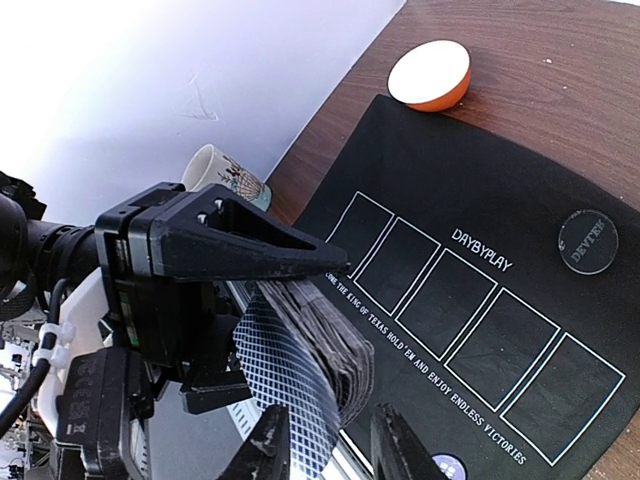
**Which is farther away in this picture, the point at (306,293) or the point at (116,85)?**
The point at (116,85)

**Estimate the distance that separates the point at (266,31) and the point at (77,197).**
18 in

**Out of the point at (266,31) and the point at (56,301), which is closer in?**
The point at (56,301)

**From where this photo was taken, how far away is the point at (271,444)?**
3 in

